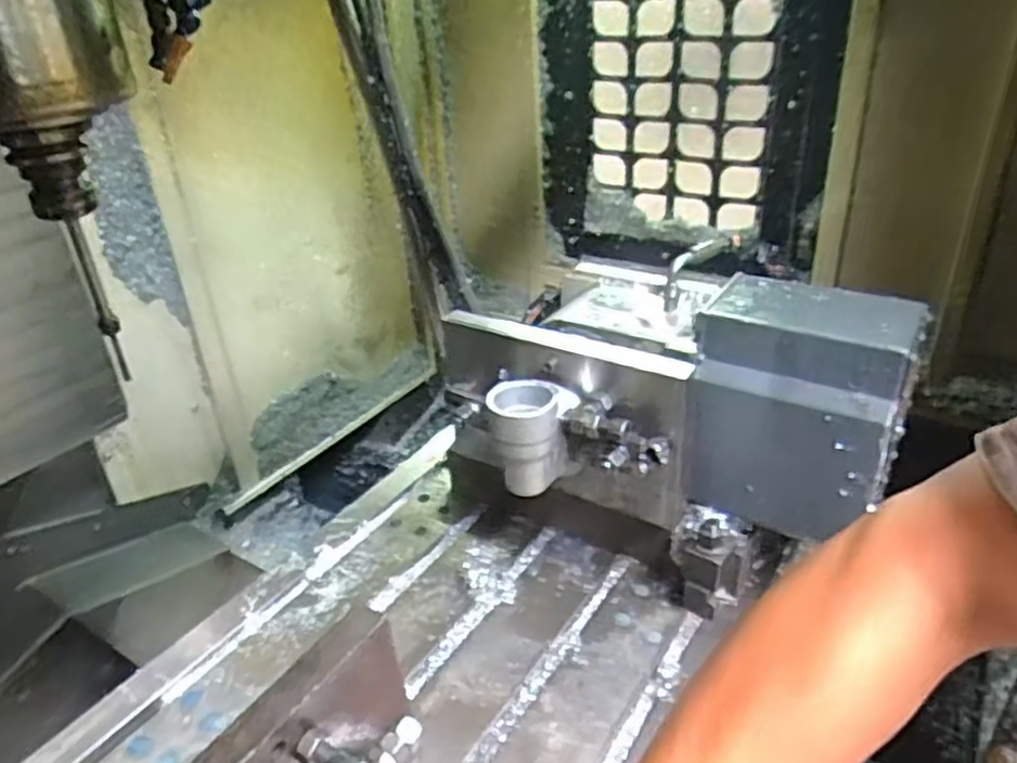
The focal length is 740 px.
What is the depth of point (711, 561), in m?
0.809
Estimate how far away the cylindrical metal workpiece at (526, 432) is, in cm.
79.5
